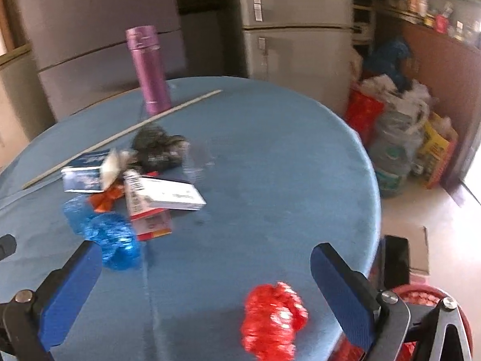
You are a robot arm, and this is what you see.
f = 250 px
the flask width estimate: 64 mm
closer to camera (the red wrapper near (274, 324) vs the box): the red wrapper
